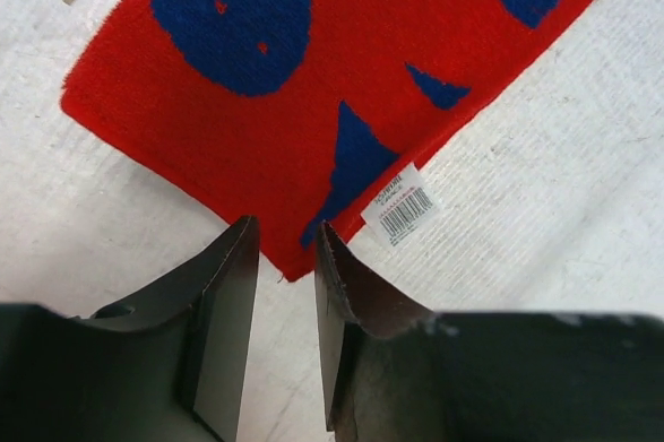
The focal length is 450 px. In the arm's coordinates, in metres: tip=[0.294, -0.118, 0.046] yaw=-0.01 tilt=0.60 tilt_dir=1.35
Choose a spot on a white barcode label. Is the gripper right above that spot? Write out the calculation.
White barcode label: pixel (402, 208)
Where the gripper would land: (277, 198)
Error right in the picture ≈ 0.053 m
Error up in the picture ≈ -0.007 m
Picture right, in the arm's axes = (cos(yaw), sin(yaw)) = (cos(-0.01), sin(-0.01)) = (1.000, -0.010)
Picture up, in the arm's axes = (-sin(yaw), cos(yaw)) = (0.010, 1.000)
Move = error right * picture right + error up * picture up = 0.053 * (1.000, -0.010) + (-0.007) * (0.010, 1.000) = (0.053, -0.008) m
Target = tip + move = (0.294, -0.118) + (0.053, -0.008) = (0.347, -0.126) m
Distance to move = sqrt(0.053^2 + (-0.008)^2) = 0.054 m
Lined up (within 0.02 m)? 0.054 >= 0.02, so no
